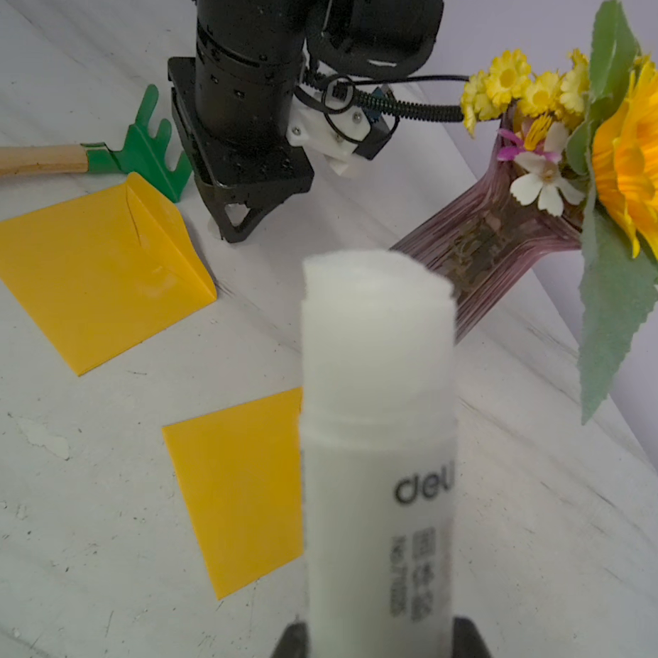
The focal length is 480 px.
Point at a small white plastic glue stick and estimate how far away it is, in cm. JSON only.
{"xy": [376, 425], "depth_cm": 6.5}
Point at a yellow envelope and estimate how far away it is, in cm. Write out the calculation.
Position in the image: (96, 262)
Endpoints: (22, 304), (181, 219)
Size in the image = sqrt((181 - 22)**2 + (304 - 219)**2) = 180 px
Physical size ~ 12.2 cm
Distance = focal length * physical size / size in the image = 480 * 12.2 / 180 = 32.5 cm
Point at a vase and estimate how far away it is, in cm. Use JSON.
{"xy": [485, 238], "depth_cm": 30.4}
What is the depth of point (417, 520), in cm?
6.8
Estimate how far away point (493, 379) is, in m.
0.504
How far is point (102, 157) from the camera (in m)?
0.354
